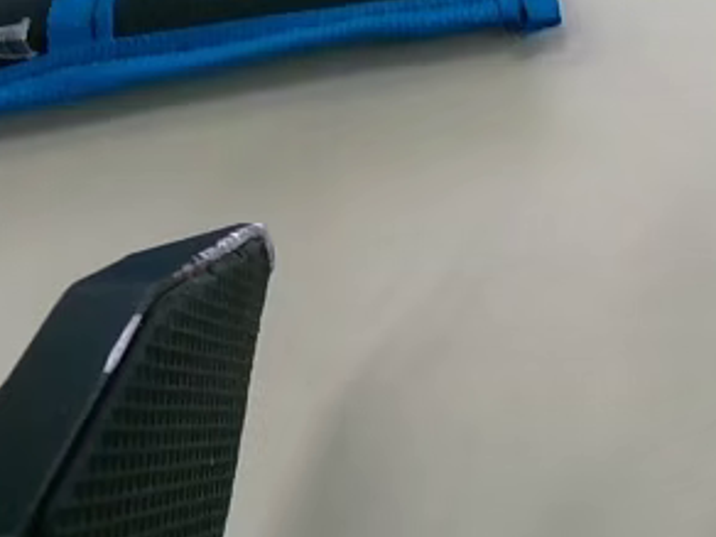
How far from the camera would you say point (256, 99) is?
The camera is separated from point (256, 99) by 16.7 centimeters.

which one is more distant point (300, 133) or point (104, 432)
Out of point (300, 133) and point (104, 432), the one further from the camera is point (300, 133).

What's the depth to point (621, 366)?
From the lens, point (621, 366) is about 12.6 centimeters away.

